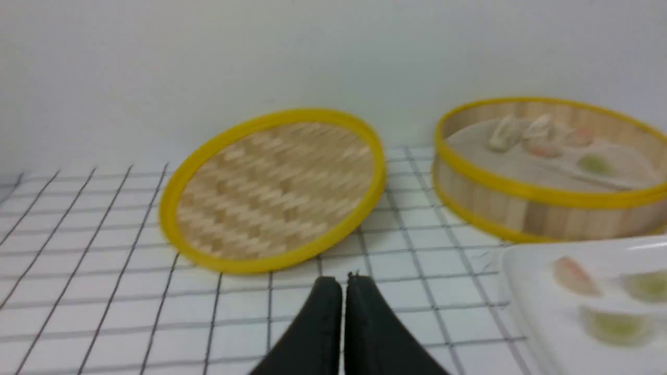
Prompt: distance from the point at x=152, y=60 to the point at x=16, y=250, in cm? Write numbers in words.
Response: Twenty-five centimetres

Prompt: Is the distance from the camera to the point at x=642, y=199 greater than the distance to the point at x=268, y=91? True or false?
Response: False

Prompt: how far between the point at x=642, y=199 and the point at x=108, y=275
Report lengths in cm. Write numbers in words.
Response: Forty-nine centimetres

